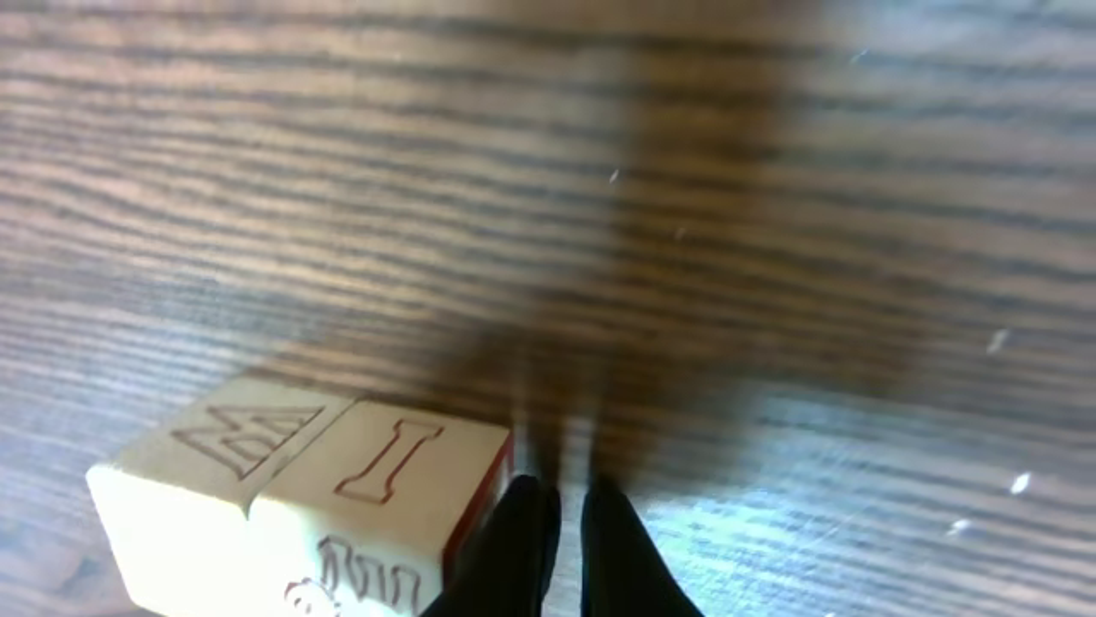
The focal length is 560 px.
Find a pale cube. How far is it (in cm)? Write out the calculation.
Pixel: (293, 499)
Edges: (250, 509), (488, 509)
Apparent size = 488 - 250 = 238 px
True size ≈ 3.4 cm
Depth = focal length · true size / apparent size = 560 · 3.4 / 238 = 8.0 cm
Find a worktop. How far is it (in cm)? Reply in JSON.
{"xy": [822, 206], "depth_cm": 7.1}
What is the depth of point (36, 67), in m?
0.10
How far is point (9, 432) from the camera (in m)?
0.14
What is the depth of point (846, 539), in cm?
8.9
